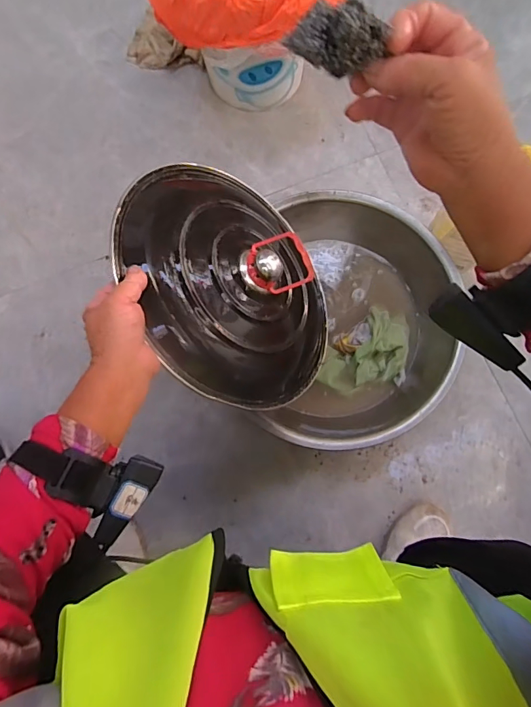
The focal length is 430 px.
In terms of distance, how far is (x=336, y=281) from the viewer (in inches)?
27.90

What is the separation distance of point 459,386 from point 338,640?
1.836ft

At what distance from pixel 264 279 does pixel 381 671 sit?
372mm

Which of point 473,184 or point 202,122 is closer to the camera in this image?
point 473,184

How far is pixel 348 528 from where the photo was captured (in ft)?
2.211

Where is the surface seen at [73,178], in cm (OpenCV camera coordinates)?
(-34.9, -32.2, 79.5)

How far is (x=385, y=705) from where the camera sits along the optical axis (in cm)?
18.4

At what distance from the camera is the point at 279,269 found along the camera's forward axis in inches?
19.34

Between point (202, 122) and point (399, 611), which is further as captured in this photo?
point (202, 122)

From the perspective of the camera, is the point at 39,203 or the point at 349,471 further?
the point at 39,203

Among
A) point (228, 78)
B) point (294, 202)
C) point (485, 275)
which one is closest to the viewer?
point (485, 275)

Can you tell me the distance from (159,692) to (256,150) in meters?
0.792

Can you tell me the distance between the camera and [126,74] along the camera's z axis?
0.827m

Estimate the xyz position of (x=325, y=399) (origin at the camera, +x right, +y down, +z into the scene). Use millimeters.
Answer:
(98, 72, 685)

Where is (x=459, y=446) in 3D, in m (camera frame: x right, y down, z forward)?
(0.318, 0.150, 0.685)

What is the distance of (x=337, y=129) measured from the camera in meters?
0.792

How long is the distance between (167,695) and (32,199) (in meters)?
0.825

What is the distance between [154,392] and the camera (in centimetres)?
71.3

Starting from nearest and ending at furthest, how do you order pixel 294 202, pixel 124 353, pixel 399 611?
1. pixel 399 611
2. pixel 124 353
3. pixel 294 202

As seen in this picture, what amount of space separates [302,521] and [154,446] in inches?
10.30

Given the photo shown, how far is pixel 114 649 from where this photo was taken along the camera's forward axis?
0.213 metres

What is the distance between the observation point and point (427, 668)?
0.199 meters
